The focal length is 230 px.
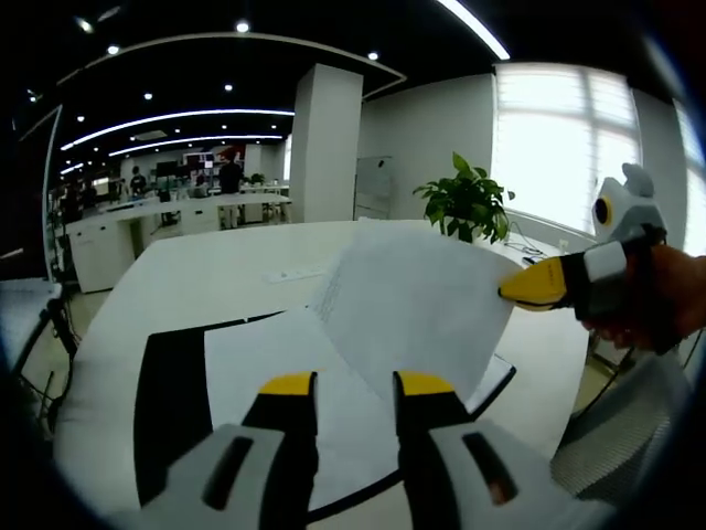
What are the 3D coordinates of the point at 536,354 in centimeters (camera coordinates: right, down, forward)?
(30.7, 15.3, 28.4)

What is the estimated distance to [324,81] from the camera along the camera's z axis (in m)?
2.233

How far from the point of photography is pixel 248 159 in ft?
18.951

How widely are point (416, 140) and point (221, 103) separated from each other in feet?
13.089

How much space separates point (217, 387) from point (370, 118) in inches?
165.60

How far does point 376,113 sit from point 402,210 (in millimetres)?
1822

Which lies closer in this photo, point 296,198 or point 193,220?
point 193,220

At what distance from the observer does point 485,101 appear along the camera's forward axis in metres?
1.846

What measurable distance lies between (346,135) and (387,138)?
0.811 m

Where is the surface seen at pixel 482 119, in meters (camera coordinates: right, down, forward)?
(1.430, -1.634, 1.958)

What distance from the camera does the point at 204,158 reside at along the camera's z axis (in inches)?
144.69

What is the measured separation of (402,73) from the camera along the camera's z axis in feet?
7.848

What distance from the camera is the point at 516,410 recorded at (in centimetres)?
19.3

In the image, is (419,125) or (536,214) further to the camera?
(419,125)

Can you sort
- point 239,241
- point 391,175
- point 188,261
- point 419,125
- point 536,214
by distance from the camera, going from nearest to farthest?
point 188,261 → point 239,241 → point 536,214 → point 419,125 → point 391,175

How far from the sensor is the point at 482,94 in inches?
72.74

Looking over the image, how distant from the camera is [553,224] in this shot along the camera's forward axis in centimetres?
158.2

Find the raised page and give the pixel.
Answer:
(414,292)
